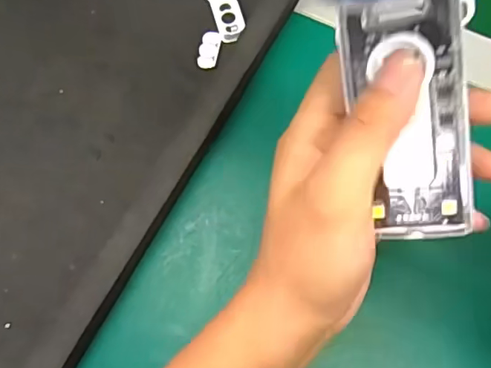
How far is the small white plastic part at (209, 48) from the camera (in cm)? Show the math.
Edge pixels: (214, 31), (204, 70)
True size ≈ 2.8 cm
Apparent size = √((214 - 204)² + (70 - 31)²) = 40 px
Focal length ≈ 500 px
Depth = focal length · true size / apparent size = 500 · 2.8 / 40 = 35.0 cm
